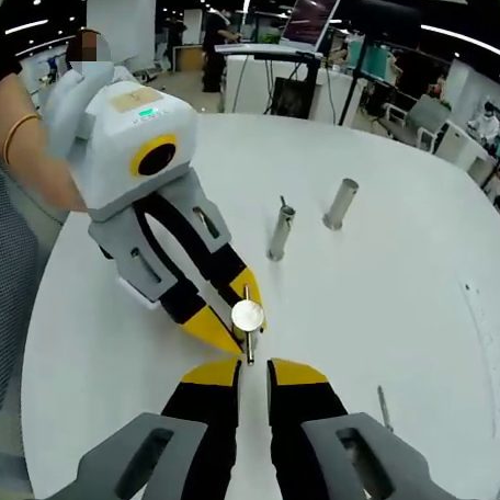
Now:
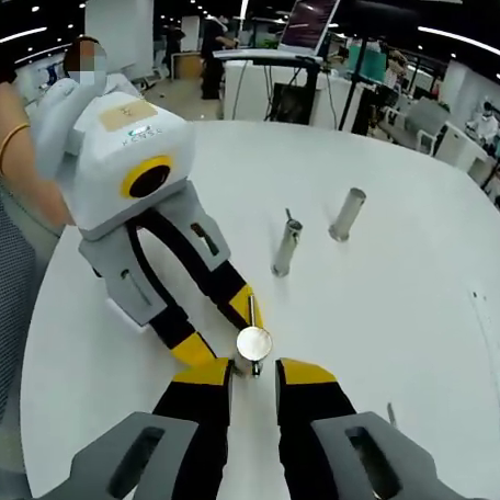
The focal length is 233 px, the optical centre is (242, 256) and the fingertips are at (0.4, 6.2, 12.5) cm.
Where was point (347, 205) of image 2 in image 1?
[340, 195]
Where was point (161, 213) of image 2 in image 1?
[164, 197]
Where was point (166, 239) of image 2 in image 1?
[168, 224]
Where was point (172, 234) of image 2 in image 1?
[175, 217]
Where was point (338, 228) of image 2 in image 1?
[331, 217]
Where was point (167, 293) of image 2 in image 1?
[176, 268]
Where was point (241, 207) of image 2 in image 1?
[240, 196]
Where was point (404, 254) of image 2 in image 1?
[396, 245]
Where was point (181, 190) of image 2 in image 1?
[183, 175]
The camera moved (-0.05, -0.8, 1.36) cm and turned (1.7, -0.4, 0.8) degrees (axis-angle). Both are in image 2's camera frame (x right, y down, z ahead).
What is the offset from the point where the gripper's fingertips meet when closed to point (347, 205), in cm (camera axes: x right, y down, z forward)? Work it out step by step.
Match in image 1: (340, 195)
Lens distortion: too large to triangulate
Depth by eye ~ 22.7 cm
Right of the camera ~ 11.2 cm
Down from the camera ~ -5.5 cm
Offset = (right, down, depth) - fingertips = (11.2, -5.5, 22.7) - (0.4, 6.2, 12.5) = (10.8, -11.7, 10.2) cm
Is that point where the fingertips would close? no
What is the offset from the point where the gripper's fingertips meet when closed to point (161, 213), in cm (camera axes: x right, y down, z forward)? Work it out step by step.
Match in image 1: (164, 197)
Lens distortion: small
Without the rotation = (164, 197) rotated by (-1.7, 0.4, -0.8) degrees = (166, 206)
Shift in y = 206 - 213 = -7 px, too small to triangulate
Depth by eye ~ 14.0 cm
Right of the camera ~ -5.2 cm
Down from the camera ~ -2.8 cm
Offset = (right, down, depth) - fingertips = (-5.2, -2.8, 14.0) - (0.4, 6.2, 12.5) = (-5.6, -9.0, 1.5) cm
Is that point where the fingertips would close? no
